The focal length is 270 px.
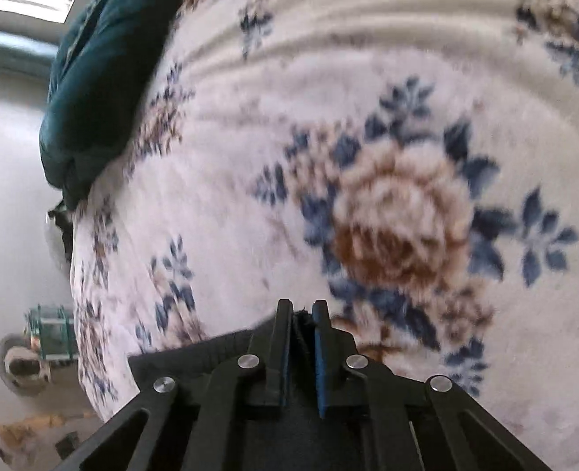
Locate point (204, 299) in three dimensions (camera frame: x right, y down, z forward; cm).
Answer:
(-10.0, 7.4, 30.3)

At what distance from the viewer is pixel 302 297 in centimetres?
23.2

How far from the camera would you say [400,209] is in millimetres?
188

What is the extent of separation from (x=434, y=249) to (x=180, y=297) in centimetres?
29.7

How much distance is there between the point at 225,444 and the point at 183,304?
305 mm

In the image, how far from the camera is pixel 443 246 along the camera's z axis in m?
0.167

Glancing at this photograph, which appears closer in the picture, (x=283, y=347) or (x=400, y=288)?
(x=283, y=347)

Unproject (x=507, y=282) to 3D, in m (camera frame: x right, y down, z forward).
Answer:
(0.143, 0.031, 0.136)

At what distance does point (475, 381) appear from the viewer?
138 mm

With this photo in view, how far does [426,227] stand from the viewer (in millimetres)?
175

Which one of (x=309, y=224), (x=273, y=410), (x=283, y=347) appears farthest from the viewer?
(x=309, y=224)

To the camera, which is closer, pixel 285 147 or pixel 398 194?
pixel 398 194

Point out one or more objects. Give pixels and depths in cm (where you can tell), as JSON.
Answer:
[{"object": "teal cushion", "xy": [99, 82]}, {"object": "blanket", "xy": [392, 135], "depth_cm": 19.6}, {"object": "dark garment", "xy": [197, 356]}]

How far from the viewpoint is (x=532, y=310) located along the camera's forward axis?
12.1 centimetres

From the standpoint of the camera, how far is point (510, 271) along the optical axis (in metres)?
0.136

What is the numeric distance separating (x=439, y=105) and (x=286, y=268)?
191mm

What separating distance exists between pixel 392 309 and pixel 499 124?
0.161 m

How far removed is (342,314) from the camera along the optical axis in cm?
20.9
